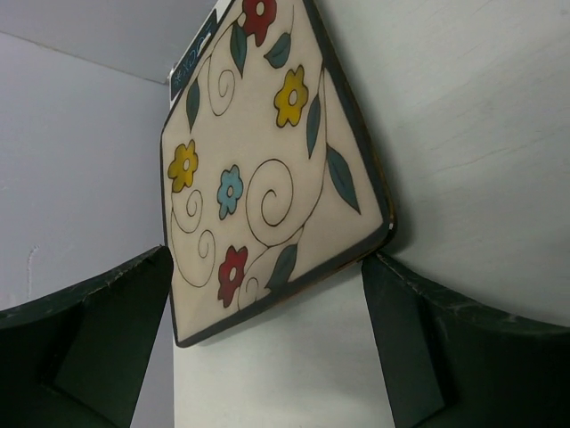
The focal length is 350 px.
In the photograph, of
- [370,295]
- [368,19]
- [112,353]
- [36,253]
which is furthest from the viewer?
[36,253]

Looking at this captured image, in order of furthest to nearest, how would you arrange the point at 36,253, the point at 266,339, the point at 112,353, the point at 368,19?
1. the point at 36,253
2. the point at 266,339
3. the point at 368,19
4. the point at 112,353

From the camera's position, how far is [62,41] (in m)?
0.366

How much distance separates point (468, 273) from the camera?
118 mm

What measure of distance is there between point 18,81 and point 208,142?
0.228 metres

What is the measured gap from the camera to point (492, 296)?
11.1 cm

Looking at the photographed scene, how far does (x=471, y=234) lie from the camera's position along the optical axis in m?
0.118

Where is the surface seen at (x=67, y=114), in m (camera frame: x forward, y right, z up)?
(0.364, -0.222, 0.108)

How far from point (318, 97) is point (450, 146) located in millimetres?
69

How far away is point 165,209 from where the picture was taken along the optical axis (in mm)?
314

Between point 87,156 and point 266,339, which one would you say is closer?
point 266,339

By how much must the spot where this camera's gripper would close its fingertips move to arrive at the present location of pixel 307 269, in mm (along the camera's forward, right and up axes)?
(12, 19, -7)

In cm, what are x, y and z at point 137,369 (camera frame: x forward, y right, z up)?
(11.7, -4.8, -5.2)

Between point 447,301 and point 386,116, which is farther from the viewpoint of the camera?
point 386,116

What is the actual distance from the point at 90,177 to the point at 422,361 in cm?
36.7

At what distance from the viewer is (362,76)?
0.165m

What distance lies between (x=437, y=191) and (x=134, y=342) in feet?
0.391

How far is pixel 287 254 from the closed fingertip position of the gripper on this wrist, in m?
0.032

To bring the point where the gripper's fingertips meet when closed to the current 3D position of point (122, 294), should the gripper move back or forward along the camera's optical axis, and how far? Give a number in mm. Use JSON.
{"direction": "back", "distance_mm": 43}

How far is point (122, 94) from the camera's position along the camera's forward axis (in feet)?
1.336

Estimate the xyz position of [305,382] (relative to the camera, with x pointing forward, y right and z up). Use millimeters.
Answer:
(175, 13, -83)

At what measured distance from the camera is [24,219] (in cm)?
31.6

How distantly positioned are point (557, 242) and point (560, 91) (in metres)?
0.045

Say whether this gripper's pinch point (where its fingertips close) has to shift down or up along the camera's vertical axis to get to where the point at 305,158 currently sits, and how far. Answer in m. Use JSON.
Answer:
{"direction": "up", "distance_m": 0.047}

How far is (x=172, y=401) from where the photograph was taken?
342 mm

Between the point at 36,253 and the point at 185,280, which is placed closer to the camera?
the point at 185,280
